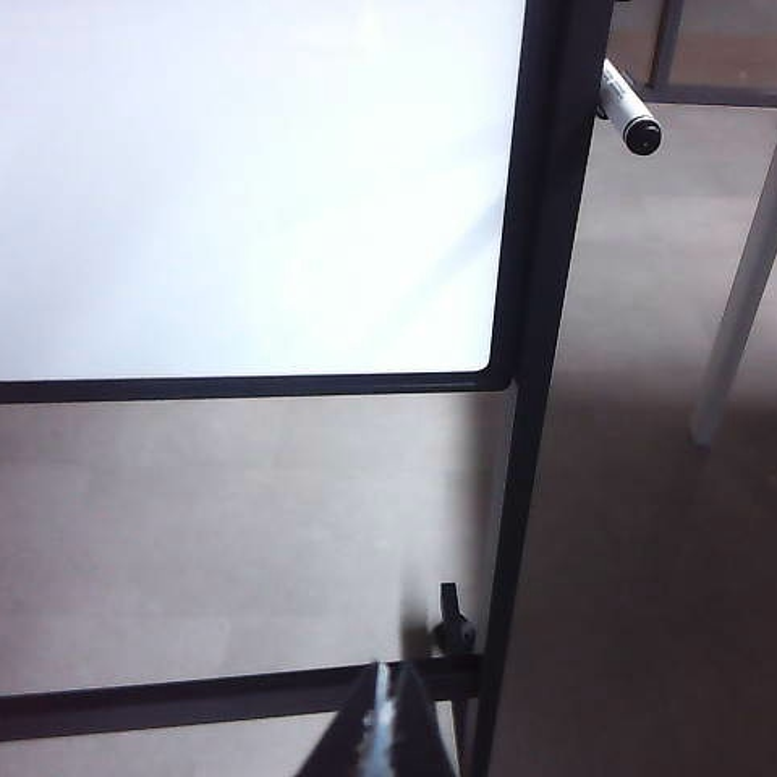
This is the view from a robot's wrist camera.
how far do I still have to push forward to be even with the marker
Use mm. Tell me briefly.
About 288 mm, forward only.
Sideways distance, fingertips to the marker, in mm? Tell me briefly.
Estimate: 79 mm to the right.
Which way, up or down in its own camera frame, should the end effector shift to point directly at the marker? Tell me briefly.
Move the hand up.
